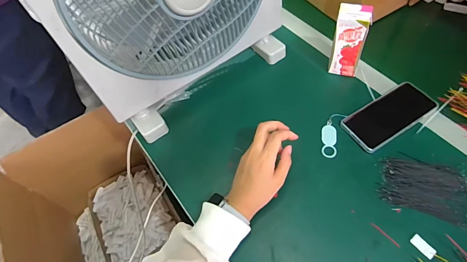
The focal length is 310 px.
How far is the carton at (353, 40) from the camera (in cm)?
55.6
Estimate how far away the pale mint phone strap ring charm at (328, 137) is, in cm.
52.8
